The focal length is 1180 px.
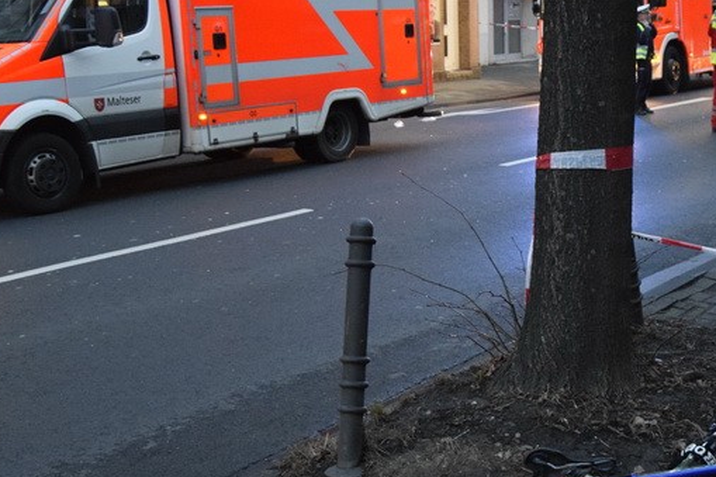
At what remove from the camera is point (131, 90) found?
12376 mm

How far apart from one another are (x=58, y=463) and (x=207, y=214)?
5.99 metres

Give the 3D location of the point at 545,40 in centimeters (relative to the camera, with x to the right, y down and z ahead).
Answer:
(78, -83, 491)

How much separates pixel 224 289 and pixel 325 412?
8.62ft

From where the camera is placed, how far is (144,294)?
26.7 ft

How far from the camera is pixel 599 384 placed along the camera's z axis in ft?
16.1

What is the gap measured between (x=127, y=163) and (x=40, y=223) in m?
1.68

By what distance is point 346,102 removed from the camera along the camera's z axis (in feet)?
48.4

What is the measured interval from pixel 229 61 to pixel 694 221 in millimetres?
5451

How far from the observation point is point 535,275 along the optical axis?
5057mm

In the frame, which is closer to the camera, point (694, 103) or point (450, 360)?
point (450, 360)

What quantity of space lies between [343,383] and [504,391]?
0.87 metres

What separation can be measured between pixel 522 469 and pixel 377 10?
11.0 meters

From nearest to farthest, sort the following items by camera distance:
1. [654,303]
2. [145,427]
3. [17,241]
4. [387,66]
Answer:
[145,427] < [654,303] < [17,241] < [387,66]

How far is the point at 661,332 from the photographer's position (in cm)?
584

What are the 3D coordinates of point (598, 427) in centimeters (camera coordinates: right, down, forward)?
(97, 77, 472)

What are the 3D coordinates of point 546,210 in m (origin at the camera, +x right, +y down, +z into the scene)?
(0.80, -0.12, 4.99)

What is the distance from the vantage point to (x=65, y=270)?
8980 millimetres

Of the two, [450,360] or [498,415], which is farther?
[450,360]

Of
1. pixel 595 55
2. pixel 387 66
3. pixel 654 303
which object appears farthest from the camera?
pixel 387 66

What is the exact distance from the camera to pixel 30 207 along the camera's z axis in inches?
450

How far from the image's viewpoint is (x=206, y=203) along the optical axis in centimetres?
1187

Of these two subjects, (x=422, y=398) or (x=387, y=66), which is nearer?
(x=422, y=398)
